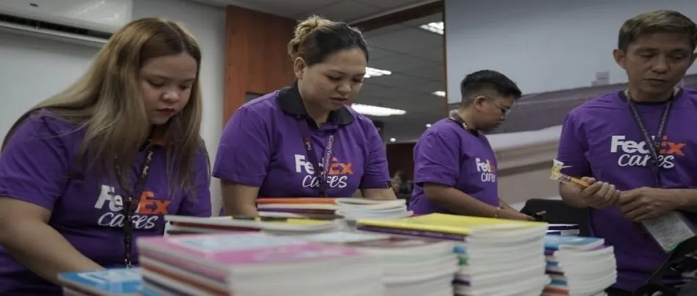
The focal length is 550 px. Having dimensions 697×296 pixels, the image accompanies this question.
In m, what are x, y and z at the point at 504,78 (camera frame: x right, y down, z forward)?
(0.68, -0.31, 2.40)

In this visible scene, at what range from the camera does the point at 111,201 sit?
118cm

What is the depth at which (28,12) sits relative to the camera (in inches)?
153

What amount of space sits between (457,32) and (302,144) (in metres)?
3.40

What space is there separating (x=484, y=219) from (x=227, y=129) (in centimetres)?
90

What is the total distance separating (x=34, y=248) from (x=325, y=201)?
1.82 feet

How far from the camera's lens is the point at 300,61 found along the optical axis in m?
1.66

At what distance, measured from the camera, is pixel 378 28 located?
18.0 ft

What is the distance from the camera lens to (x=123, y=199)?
3.91 ft

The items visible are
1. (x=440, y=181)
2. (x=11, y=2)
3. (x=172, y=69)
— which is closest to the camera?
(x=172, y=69)

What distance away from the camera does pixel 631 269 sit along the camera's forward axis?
148 centimetres

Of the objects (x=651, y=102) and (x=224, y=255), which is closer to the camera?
(x=224, y=255)

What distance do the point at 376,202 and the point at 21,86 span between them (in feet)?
12.9

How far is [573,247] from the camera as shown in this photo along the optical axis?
0.89m

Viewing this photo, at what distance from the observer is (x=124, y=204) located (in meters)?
1.19

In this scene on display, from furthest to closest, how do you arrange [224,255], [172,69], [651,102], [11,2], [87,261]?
[11,2] → [651,102] → [172,69] → [87,261] → [224,255]

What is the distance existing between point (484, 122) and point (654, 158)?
933 mm

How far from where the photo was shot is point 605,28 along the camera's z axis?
3807 mm

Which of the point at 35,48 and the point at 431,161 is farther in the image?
the point at 35,48

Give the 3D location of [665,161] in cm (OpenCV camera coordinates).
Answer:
(85, 4, 147)

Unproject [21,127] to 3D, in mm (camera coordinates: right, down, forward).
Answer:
(-689, -43, 1152)

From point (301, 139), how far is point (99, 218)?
592mm

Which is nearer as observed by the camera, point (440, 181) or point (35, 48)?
point (440, 181)
